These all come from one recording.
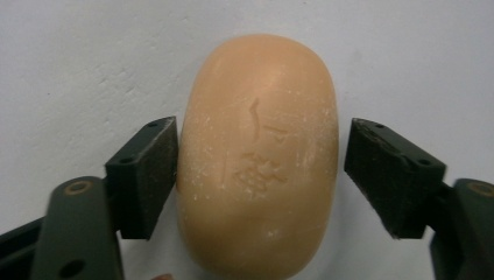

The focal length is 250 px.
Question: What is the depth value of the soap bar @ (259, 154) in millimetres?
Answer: 75 millimetres

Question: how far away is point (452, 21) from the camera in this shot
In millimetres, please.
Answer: 125 millimetres

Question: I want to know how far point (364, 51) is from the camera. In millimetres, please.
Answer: 120 millimetres

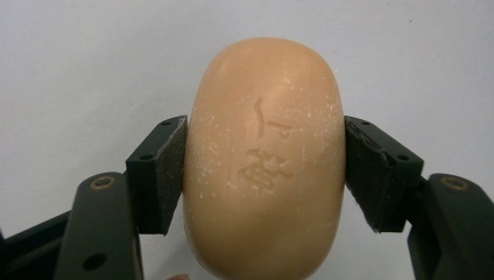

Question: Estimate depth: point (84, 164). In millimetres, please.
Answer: 143 millimetres

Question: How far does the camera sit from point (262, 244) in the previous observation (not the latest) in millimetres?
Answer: 76 millimetres

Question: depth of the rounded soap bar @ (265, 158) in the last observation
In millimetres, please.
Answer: 75 millimetres

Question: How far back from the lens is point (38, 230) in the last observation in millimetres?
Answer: 64 millimetres

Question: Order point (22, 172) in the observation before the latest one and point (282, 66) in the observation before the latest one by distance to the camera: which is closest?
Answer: point (282, 66) in the observation before the latest one

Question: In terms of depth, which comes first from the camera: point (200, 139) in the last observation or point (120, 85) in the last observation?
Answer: point (200, 139) in the last observation

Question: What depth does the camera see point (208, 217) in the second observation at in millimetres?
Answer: 76 millimetres

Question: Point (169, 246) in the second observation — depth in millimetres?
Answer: 136 millimetres

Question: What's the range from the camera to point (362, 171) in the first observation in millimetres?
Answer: 88 millimetres

